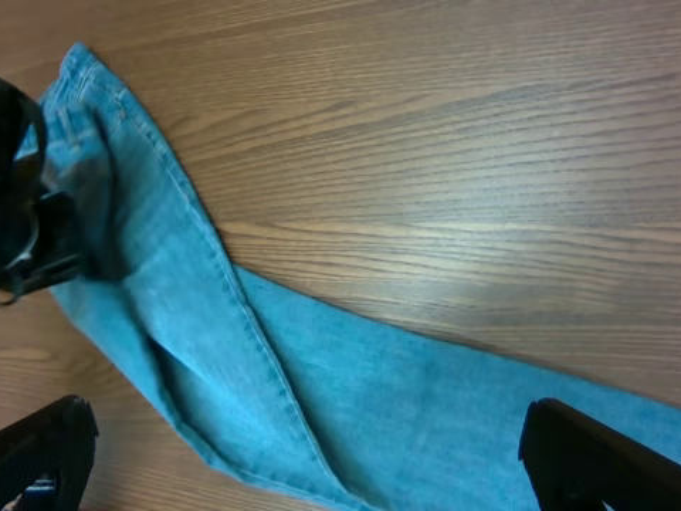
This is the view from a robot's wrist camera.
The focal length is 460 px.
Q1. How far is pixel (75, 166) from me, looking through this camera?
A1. 522 mm

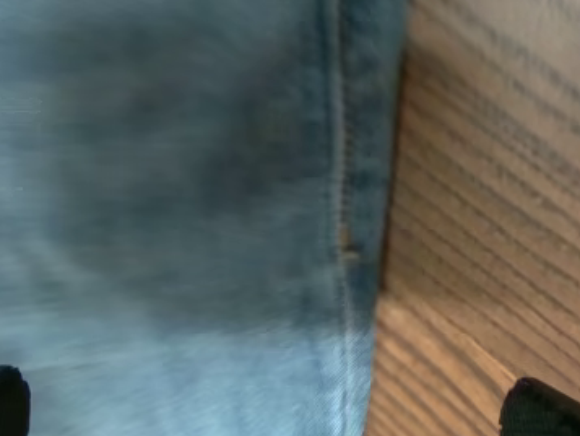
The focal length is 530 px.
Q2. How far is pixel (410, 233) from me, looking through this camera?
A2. 143 mm

